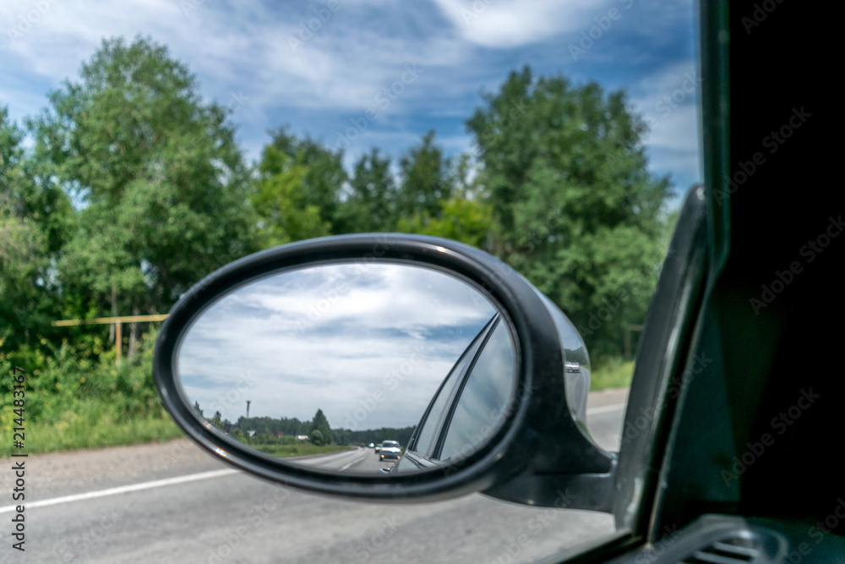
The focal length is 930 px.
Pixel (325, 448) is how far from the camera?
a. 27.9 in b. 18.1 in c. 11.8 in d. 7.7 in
b
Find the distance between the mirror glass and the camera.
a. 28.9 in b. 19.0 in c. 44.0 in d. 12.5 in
b
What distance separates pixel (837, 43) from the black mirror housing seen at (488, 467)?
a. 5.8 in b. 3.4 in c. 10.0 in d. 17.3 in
c
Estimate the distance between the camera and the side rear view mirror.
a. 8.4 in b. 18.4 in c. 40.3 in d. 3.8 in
b
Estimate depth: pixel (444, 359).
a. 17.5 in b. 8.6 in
a
